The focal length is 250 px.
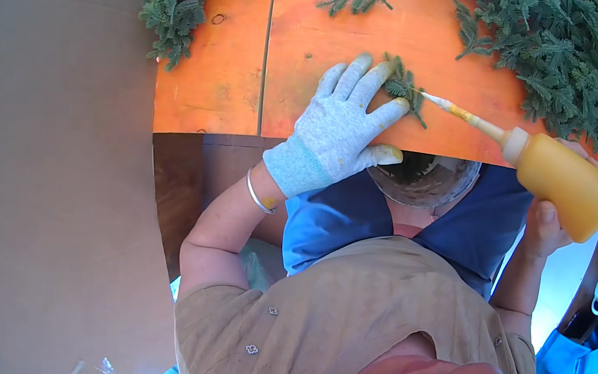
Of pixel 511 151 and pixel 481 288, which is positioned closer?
pixel 511 151

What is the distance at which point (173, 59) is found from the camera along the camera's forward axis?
0.977 ft

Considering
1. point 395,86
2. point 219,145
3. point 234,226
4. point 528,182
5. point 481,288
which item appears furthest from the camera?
point 219,145

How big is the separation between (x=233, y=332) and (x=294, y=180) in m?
0.163

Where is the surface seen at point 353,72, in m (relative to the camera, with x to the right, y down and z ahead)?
(0.053, -0.114, 0.224)

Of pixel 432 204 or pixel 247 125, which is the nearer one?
pixel 247 125

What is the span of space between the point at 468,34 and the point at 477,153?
147 mm

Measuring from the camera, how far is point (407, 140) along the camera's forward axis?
25.8 centimetres

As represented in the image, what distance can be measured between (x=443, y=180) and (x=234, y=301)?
1.762 ft

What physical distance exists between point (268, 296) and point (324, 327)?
0.073 meters

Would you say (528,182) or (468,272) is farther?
(468,272)

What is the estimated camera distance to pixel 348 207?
1.461ft

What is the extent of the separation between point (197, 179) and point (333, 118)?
621mm

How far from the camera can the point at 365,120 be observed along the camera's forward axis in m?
0.230

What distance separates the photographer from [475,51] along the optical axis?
0.666ft

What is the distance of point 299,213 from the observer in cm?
46.4

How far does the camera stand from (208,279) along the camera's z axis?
256 mm

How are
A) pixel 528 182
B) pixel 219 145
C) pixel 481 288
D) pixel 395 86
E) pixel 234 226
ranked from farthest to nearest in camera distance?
1. pixel 219 145
2. pixel 481 288
3. pixel 234 226
4. pixel 395 86
5. pixel 528 182

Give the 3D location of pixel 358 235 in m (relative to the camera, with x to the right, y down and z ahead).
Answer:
(0.104, 0.085, 0.424)

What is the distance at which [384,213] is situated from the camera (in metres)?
0.479

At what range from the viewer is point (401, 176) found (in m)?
0.642

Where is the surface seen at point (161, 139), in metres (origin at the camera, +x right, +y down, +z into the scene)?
(-0.348, -0.120, 0.550)

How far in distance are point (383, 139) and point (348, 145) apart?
0.055 m
